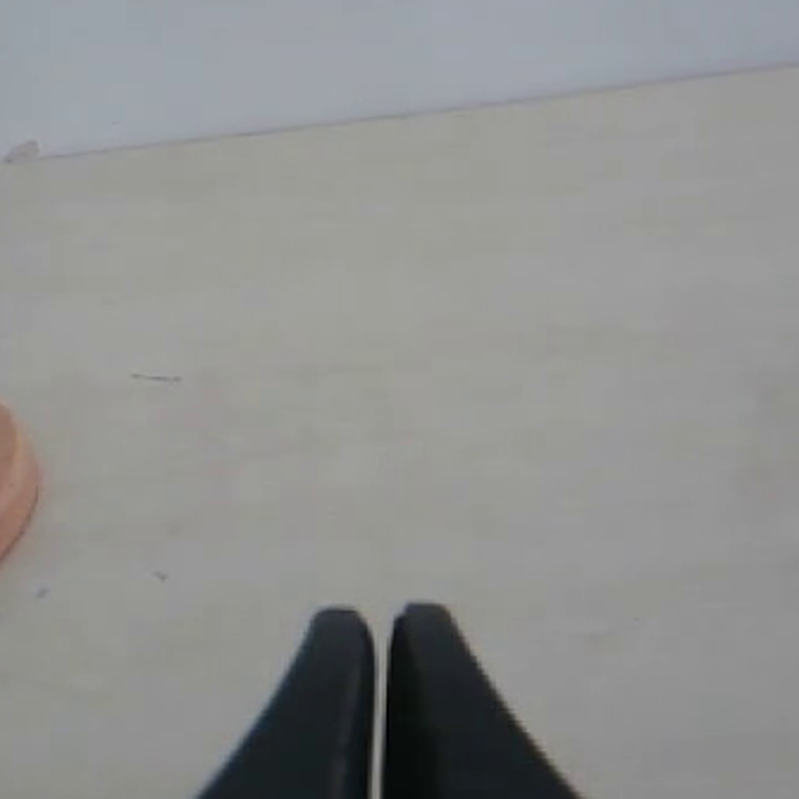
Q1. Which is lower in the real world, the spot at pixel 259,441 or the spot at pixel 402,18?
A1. the spot at pixel 259,441

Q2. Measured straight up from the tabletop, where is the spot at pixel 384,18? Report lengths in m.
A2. 0.058 metres

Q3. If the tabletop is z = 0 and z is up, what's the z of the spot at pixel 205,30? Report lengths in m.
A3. 0.063 metres

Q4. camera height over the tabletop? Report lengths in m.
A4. 0.264 metres

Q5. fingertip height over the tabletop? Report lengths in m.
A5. 0.169 metres

